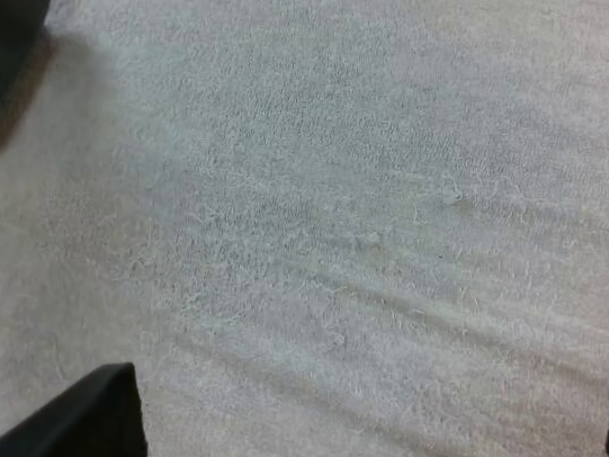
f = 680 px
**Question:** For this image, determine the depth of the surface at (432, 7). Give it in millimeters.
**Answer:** 496mm.

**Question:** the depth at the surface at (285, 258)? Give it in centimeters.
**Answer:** 46cm.

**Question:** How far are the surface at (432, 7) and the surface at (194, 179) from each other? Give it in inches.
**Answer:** 8in.

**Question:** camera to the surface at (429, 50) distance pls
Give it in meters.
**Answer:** 0.48m.

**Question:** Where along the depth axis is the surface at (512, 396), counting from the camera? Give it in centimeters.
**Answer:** 39cm.

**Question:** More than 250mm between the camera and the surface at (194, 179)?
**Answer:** Yep.

